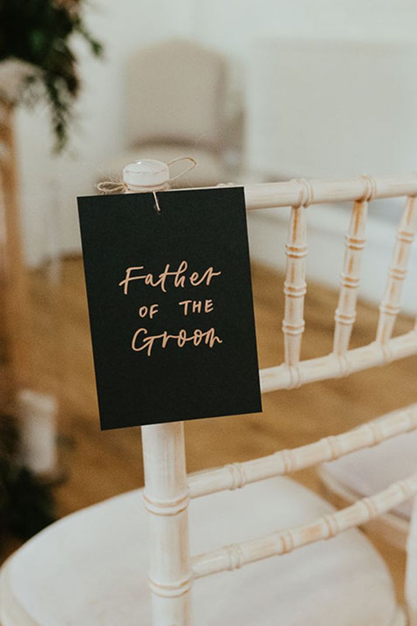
<question>How much farther off is pixel 197,528 than the black sign card at 170,305? Roughly is fine.</question>
<answer>Something like 341 mm.</answer>
<question>How far from the camera would you say the rustic twine loop is? Roughly is fine.</question>
<answer>About 1046 mm from the camera.</answer>
<question>How far does pixel 98,290 lie from the point of view of this shot? Roughly is fine.</question>
<answer>Around 1042 mm.</answer>
<question>Depth reading at pixel 127,372? Roughly is fine.</question>
<answer>Approximately 1056 mm.</answer>
<question>Determine the distance from pixel 98,290 to the rustic twine loop at 145,189. Roughly is fine.</question>
<answer>~108 mm</answer>
